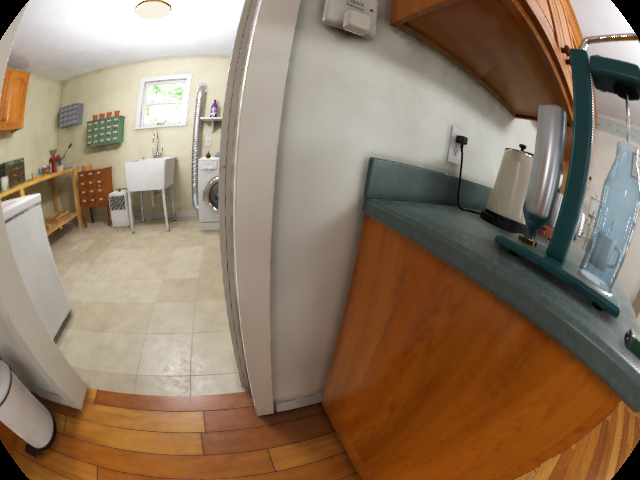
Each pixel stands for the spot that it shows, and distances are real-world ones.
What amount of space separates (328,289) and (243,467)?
0.79 m

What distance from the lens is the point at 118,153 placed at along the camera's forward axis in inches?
82.21

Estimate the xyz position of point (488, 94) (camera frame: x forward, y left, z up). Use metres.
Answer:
(0.542, -0.610, 0.527)

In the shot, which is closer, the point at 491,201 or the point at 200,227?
the point at 491,201

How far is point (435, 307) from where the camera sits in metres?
0.34

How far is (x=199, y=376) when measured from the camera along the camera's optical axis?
0.86 m

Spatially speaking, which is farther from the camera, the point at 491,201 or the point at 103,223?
the point at 103,223

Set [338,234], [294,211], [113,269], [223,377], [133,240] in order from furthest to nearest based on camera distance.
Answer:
[133,240] > [113,269] > [223,377] > [338,234] > [294,211]

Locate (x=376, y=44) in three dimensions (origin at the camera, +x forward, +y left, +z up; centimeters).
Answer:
(37.1, -12.8, 44.4)

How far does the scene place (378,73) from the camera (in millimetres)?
405

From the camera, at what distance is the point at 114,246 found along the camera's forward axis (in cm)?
177.1

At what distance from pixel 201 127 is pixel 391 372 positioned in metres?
3.21

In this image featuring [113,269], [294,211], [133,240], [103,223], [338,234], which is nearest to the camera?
[294,211]

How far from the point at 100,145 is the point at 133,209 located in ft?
3.54

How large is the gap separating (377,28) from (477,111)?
0.45 m

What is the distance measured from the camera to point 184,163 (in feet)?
8.43

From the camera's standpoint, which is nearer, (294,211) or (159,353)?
(294,211)

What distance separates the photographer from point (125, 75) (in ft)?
5.46

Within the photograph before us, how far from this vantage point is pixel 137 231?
7.199 ft

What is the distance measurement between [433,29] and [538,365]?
69.0 centimetres

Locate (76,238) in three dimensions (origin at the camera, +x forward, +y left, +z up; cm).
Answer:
(171.1, 312.9, 1.9)

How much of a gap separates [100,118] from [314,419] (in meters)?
3.86

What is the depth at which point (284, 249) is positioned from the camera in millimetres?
499
